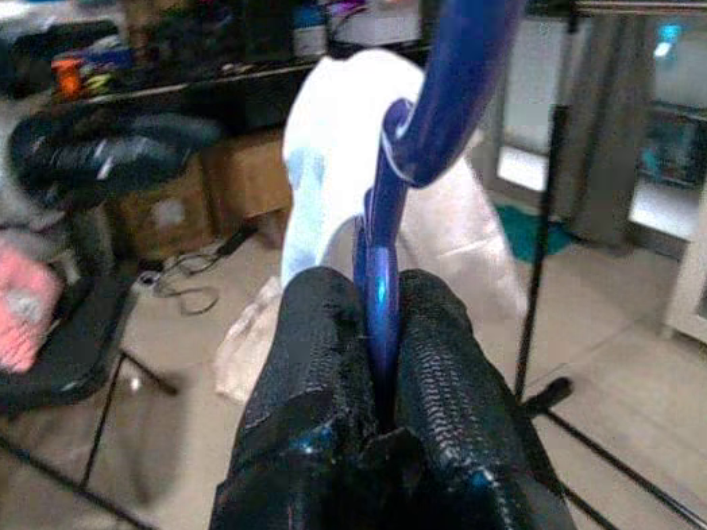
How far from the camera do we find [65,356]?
0.93 meters

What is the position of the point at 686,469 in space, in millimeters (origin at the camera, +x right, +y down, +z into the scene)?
(649, 400, 1099)

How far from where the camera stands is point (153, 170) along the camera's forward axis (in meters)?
0.27

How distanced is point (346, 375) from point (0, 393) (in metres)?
1.01

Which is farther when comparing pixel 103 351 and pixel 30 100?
pixel 103 351

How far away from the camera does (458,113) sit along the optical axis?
0.07 metres

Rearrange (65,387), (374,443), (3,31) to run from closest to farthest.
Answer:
(374,443)
(3,31)
(65,387)

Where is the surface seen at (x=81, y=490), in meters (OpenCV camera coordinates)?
(-0.500, 0.414, 0.986)

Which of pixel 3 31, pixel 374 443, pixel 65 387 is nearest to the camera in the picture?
pixel 374 443

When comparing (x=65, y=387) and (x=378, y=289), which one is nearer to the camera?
(x=378, y=289)

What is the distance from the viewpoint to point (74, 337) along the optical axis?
973 millimetres

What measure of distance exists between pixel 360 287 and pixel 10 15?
286 millimetres

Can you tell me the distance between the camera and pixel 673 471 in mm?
1096

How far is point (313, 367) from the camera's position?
0.07m

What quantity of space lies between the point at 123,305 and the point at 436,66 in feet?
3.65

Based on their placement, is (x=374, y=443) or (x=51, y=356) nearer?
(x=374, y=443)

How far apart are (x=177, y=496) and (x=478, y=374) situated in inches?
48.29

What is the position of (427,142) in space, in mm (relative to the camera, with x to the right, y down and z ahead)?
(9, -15, 67)

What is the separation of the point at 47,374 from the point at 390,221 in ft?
3.25

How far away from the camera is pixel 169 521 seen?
1082 millimetres

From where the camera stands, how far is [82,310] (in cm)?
103.5

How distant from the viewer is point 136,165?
26.7 cm
